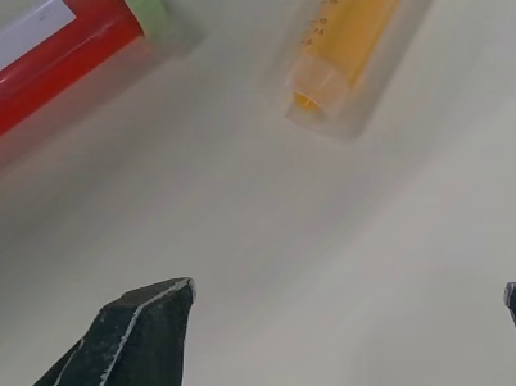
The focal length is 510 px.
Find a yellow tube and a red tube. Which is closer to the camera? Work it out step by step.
Yellow tube: at (358, 18), depth ≈ 19.8 cm
Red tube: at (18, 60), depth ≈ 17.4 cm
Comparison: 17.4 < 19.8
Answer: red tube
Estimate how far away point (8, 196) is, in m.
0.183
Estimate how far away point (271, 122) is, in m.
0.198
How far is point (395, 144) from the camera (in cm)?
19.9
